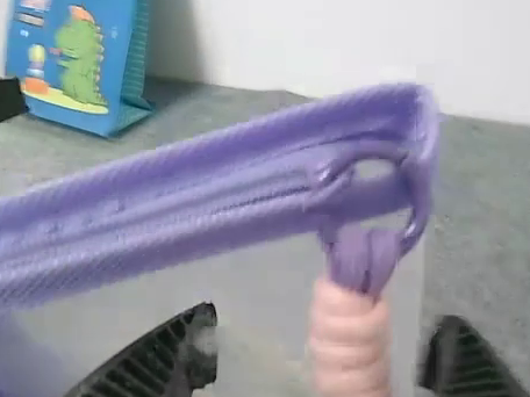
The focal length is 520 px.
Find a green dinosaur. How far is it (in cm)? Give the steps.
Pixel: (79, 37)
Edge pixels: (77, 16), (82, 102)
Apparent size = sqrt((82 - 77)^2 + (102 - 16)^2) = 86 px
Physical size ≈ 9.1 cm
Depth = focal length * physical size / apparent size = 520 * 9.1 / 86 = 55.0 cm
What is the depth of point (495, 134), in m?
0.469
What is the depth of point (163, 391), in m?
0.095
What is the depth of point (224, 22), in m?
0.575
